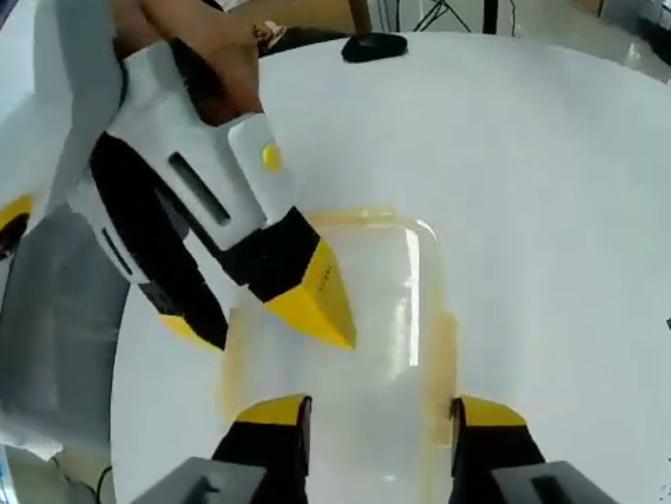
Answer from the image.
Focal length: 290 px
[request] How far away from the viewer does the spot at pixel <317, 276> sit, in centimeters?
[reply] 10.6 centimeters
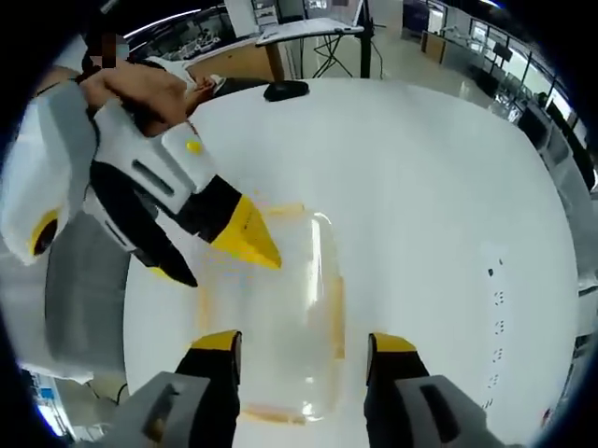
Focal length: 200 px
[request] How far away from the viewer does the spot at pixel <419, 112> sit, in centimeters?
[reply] 30.7 centimeters
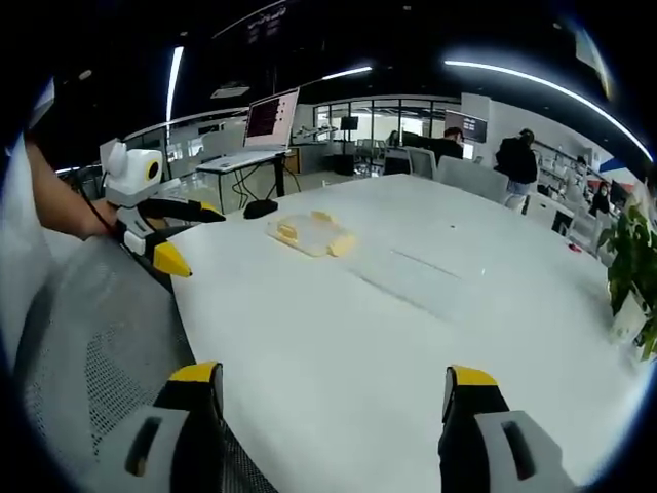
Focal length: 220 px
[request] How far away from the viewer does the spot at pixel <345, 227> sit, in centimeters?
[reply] 48.0 centimeters
